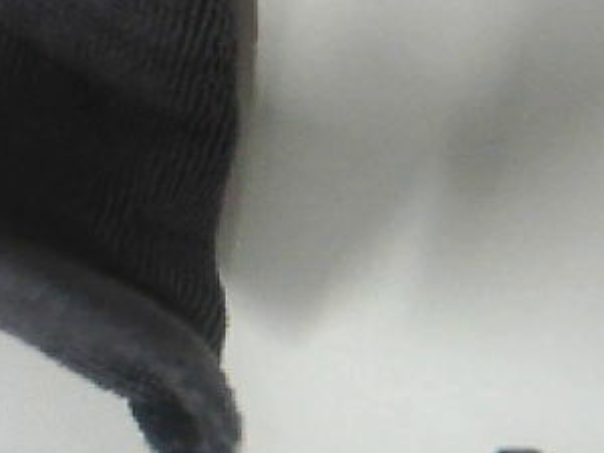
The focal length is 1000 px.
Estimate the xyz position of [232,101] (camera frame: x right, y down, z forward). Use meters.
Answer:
(-0.011, -0.019, 0.158)

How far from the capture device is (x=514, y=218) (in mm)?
158

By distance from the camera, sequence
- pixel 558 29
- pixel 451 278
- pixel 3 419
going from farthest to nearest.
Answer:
pixel 3 419
pixel 451 278
pixel 558 29

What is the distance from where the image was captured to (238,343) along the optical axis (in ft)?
0.619

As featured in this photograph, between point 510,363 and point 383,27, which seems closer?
point 383,27

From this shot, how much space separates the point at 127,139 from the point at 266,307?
0.042 m

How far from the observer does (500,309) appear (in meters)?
0.168

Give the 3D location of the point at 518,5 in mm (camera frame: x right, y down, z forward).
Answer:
(30, -31, 141)

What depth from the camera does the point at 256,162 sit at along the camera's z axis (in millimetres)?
167

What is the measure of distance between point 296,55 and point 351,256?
36 millimetres

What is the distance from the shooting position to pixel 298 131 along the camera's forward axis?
16.2 cm

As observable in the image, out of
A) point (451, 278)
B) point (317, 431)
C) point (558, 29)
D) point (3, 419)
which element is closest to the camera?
point (558, 29)

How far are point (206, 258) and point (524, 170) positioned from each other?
5.3 centimetres

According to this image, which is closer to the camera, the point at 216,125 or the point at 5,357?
the point at 216,125

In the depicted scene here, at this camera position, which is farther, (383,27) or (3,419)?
(3,419)

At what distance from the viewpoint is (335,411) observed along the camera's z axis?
191 millimetres

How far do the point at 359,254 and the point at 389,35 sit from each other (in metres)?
0.040

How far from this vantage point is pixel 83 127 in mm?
160

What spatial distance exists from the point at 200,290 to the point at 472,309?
0.046m

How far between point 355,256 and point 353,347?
0.020 m

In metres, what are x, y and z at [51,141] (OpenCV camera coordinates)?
(-0.039, -0.013, 0.161)

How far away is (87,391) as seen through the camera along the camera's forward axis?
0.207 meters

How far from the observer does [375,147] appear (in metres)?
0.159
